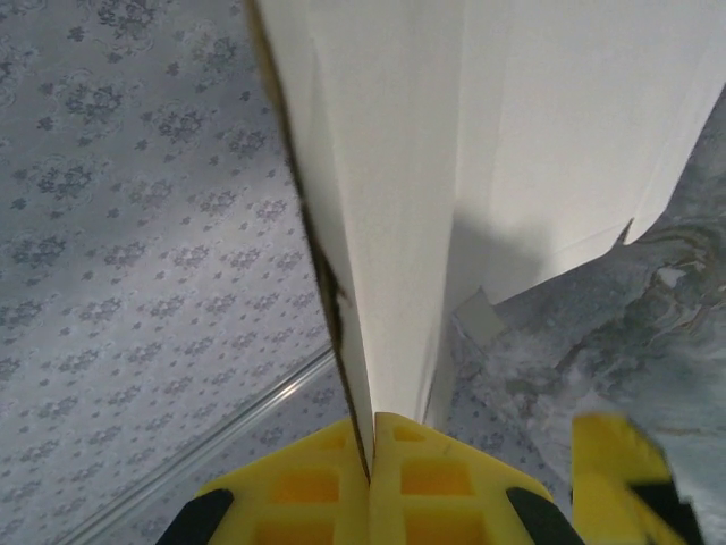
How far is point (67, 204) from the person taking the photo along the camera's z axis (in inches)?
18.32

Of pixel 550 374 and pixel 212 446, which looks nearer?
pixel 550 374

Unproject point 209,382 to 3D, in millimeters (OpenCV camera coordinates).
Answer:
(-280, 196, 795)

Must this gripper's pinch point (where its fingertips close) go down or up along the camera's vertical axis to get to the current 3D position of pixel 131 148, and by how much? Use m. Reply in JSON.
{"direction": "up", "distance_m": 0.169}

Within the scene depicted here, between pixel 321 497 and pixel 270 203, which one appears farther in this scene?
pixel 270 203

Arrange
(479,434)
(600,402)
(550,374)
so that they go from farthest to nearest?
(479,434)
(550,374)
(600,402)

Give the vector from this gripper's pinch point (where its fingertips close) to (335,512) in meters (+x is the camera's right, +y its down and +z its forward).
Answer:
(-0.005, -0.002, -0.032)

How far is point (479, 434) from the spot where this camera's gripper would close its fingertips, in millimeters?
835

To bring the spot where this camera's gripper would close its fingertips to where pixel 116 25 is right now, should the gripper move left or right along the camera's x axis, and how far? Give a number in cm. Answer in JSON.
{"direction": "left", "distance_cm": 22.7}

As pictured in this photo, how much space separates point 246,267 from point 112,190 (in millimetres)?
236

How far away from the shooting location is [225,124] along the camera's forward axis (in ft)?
1.717

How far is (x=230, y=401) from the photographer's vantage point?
0.871 metres

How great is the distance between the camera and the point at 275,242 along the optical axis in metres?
0.693

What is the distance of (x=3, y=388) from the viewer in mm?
544

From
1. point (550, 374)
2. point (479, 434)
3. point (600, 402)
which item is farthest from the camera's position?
point (479, 434)

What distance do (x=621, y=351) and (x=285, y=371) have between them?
0.658 meters

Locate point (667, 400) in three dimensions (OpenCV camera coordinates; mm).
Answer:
(310, 130, 448)

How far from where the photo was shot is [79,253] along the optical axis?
0.505 m

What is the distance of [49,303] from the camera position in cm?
51.6

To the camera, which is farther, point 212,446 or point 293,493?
point 212,446

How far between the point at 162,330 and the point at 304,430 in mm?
380

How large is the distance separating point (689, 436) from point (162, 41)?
665mm

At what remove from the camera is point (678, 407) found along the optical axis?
1.451 feet

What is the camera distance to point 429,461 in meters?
0.072

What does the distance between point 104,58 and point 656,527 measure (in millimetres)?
541

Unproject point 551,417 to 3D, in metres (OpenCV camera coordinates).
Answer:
(0.282, 0.217, 0.663)

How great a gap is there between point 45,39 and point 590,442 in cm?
51.5
